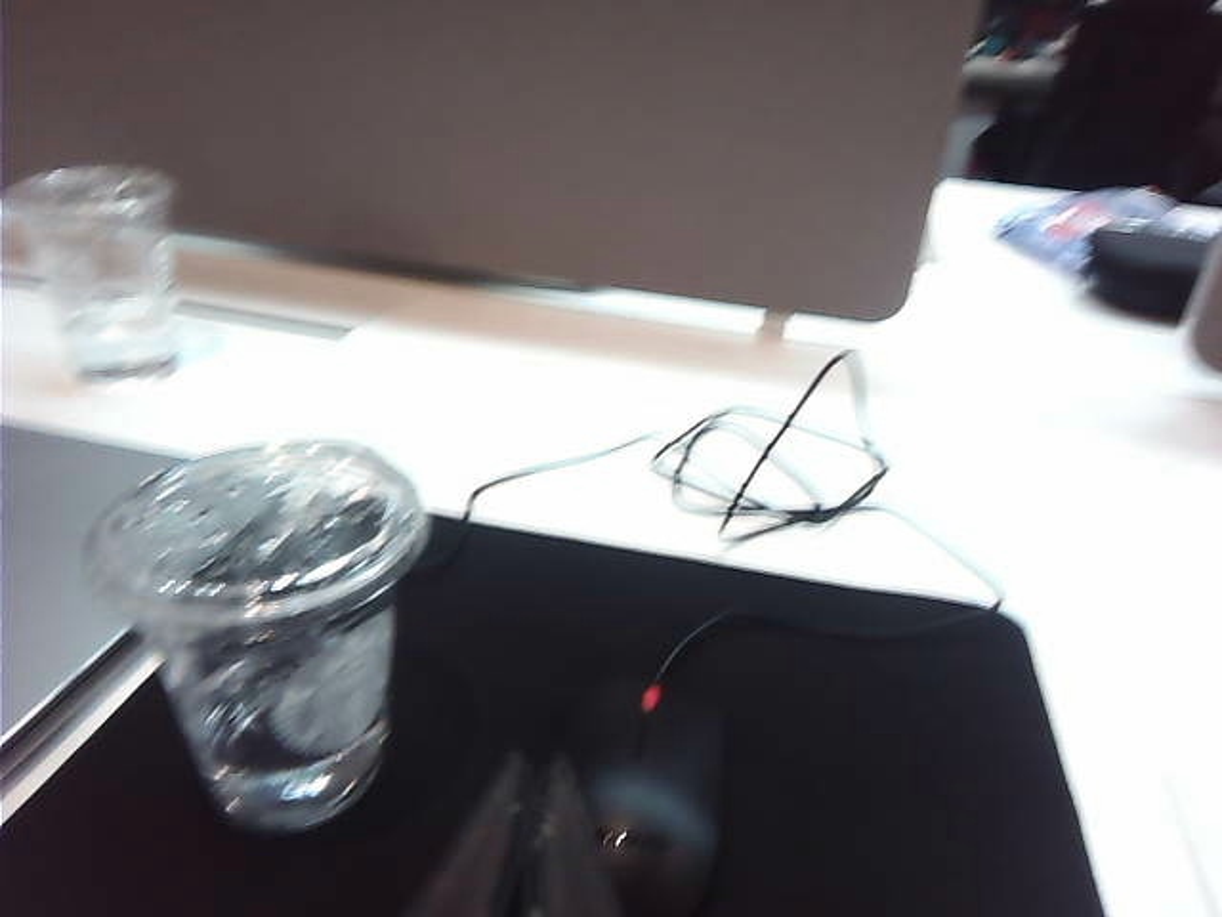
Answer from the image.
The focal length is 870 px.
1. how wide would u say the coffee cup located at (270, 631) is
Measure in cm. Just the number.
9
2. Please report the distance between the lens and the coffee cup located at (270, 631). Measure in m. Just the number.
0.24
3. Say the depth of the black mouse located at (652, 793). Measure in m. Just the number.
0.28
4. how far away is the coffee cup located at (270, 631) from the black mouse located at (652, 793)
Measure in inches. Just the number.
5
